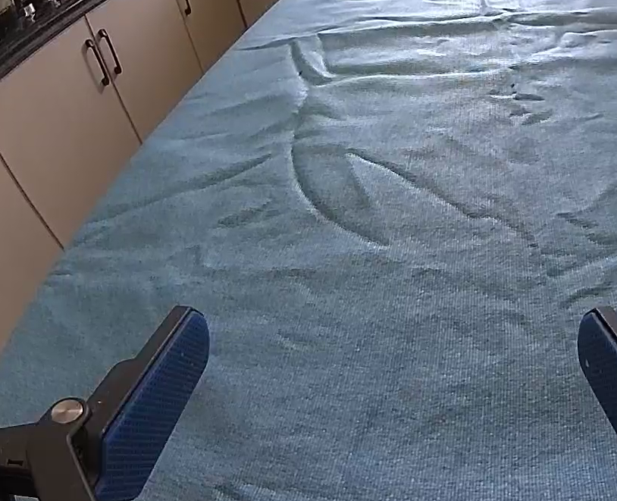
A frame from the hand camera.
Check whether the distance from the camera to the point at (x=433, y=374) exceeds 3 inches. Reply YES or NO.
YES
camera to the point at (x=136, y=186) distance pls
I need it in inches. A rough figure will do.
13 inches
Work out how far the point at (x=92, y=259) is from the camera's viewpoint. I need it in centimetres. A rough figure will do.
29 centimetres
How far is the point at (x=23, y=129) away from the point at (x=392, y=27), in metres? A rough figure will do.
0.81 metres
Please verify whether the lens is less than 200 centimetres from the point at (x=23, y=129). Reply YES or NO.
YES
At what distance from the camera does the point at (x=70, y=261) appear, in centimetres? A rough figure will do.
30 centimetres
